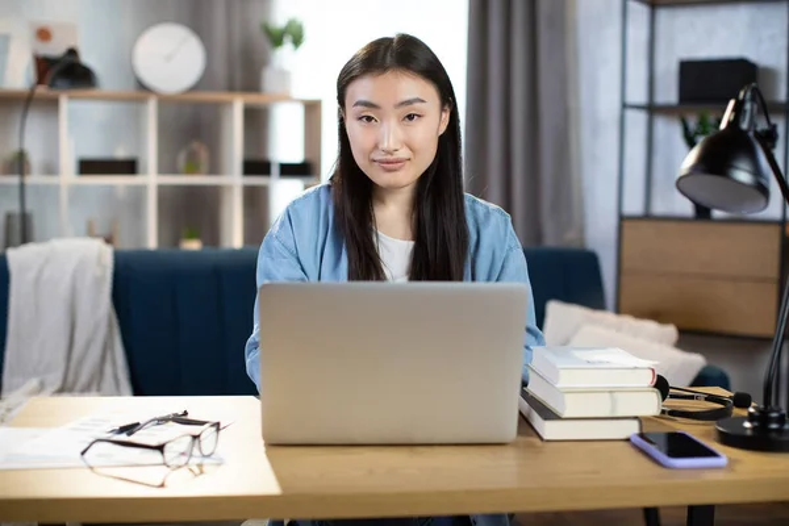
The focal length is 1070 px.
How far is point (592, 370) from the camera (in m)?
1.467
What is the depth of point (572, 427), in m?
1.476
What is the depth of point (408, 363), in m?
1.351
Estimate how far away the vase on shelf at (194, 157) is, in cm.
471.1
